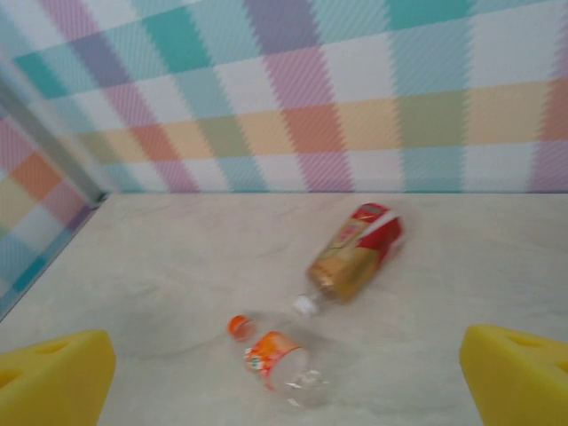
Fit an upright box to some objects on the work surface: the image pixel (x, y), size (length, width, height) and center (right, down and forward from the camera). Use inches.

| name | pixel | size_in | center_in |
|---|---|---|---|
| clear plastic bottle | [280, 363] | [5.6, 2.3, 2.3] | [-0.6, 6.7, 16.6] |
| clear plastic bottle | [374, 232] | [7.1, 2.7, 2.6] | [3.4, 2.8, 18.6] |

